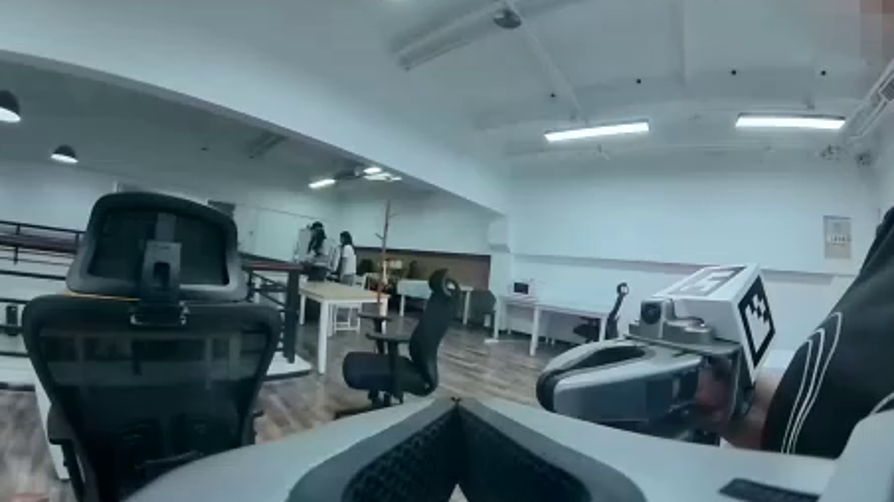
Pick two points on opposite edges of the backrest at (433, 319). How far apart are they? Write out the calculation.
Physical size ≈ 67.0 cm
Edge pixels: (420, 373), (446, 269)
Apparent size = sqrt((446 - 420)^2 + (373 - 269)^2) = 107 px
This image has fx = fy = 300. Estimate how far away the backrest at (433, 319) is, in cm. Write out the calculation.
Distance = focal length * physical size / apparent size = 300 * 67.0 / 107 = 187.9 cm
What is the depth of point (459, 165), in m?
4.147
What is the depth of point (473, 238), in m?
5.441
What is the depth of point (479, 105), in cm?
395.8
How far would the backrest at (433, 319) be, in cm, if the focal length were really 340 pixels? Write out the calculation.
Distance = focal length * physical size / apparent size = 340 * 67.0 / 107 = 212.9 cm
